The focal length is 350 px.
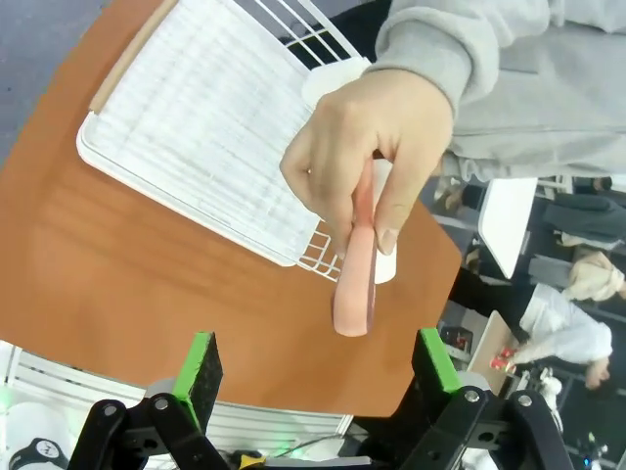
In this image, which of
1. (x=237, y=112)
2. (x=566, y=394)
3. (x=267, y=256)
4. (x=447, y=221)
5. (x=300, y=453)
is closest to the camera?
(x=237, y=112)

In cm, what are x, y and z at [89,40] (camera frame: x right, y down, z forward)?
(-28.3, -25.4, 33.7)

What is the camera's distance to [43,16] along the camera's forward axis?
2.751 ft

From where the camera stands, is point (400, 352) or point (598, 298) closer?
point (400, 352)

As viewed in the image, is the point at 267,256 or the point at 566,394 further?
the point at 566,394

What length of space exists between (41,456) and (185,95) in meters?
0.59

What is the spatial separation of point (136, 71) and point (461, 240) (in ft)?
9.21

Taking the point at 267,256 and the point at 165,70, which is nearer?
the point at 165,70

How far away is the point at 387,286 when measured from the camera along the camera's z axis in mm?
860

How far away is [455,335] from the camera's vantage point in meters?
2.26

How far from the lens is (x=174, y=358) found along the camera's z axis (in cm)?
51.4

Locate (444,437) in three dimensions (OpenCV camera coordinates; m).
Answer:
(0.036, 0.053, 0.081)

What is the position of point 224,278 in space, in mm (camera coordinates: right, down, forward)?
(-139, 60, 550)

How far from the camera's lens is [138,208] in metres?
0.44

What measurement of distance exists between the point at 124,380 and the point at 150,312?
0.392ft

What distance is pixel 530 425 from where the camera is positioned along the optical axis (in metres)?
0.08

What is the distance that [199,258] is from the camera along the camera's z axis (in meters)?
0.51

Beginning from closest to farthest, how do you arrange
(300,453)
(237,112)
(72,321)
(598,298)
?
(72,321)
(237,112)
(300,453)
(598,298)

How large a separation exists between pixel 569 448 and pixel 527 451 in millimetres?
4708

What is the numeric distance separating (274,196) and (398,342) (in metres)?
0.61

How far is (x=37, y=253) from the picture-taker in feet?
1.15

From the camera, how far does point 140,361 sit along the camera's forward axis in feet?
1.56

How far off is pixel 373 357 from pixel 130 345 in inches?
24.58
